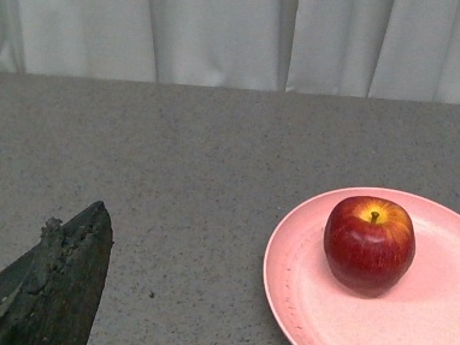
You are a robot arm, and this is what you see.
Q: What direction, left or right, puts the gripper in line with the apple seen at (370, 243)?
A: right
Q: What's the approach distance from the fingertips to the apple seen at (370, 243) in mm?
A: 214
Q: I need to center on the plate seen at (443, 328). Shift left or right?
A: right
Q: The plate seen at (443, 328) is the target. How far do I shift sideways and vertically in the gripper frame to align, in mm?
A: 141 to the right and 274 down
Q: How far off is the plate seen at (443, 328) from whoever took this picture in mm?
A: 399
